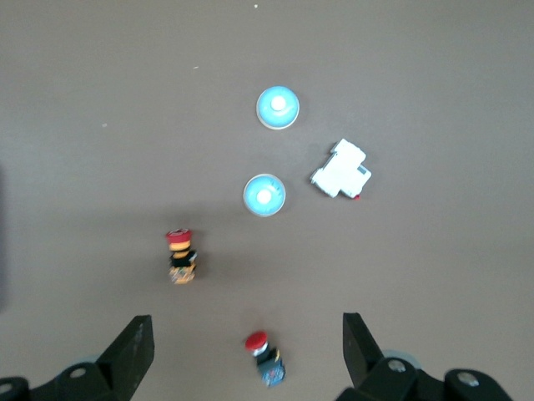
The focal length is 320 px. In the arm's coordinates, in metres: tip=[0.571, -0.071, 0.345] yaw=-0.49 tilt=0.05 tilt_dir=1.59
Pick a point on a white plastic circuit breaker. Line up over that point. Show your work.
White plastic circuit breaker: at (344, 175)
Spot straight below the gripper: (265, 224)
Offset right in the image ≈ 0.115 m
Offset up in the image ≈ 0.076 m
Image right, in the arm's axes = (cos(yaw), sin(yaw)) = (cos(-0.49), sin(-0.49)) = (0.882, -0.471)
Image up, in the arm's axes = (-sin(yaw), cos(yaw)) = (0.471, 0.882)
Move = offset right * image right + offset up * image up = 0.115 * (0.882, -0.471) + 0.076 * (0.471, 0.882) = (0.137, 0.013) m
Target = tip + move = (0.571, -0.071) + (0.137, 0.013) = (0.708, -0.058) m
Distance to move = sqrt(0.137^2 + 0.013^2) = 0.138 m
Lined up to begin with (within 0.02 m)? 0.138 >= 0.02, so no
